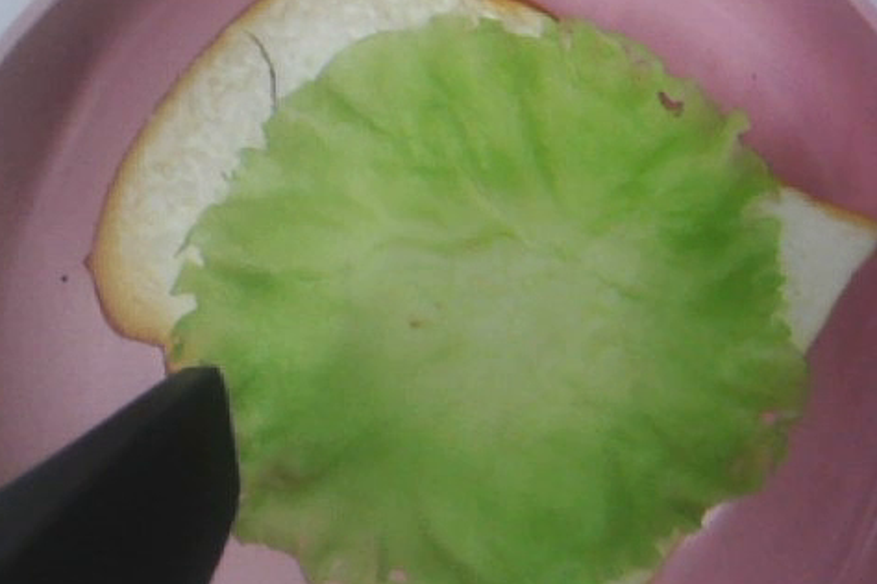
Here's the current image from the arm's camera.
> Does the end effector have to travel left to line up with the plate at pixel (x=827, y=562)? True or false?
False
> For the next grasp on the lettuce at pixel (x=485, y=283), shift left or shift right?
left
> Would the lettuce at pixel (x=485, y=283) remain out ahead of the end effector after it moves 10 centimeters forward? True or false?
False
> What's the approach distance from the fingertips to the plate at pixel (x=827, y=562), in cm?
5.0
